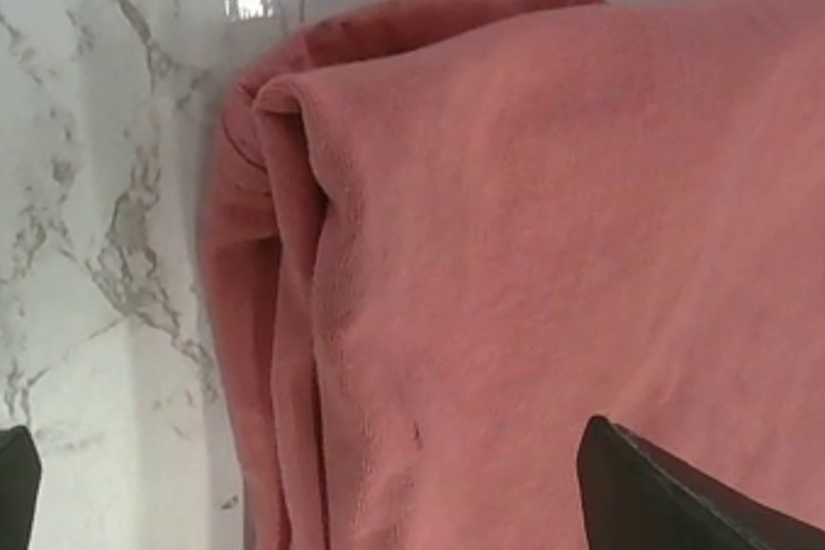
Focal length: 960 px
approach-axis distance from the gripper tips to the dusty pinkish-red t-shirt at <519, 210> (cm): 5.2
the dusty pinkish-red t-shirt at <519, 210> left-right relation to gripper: right
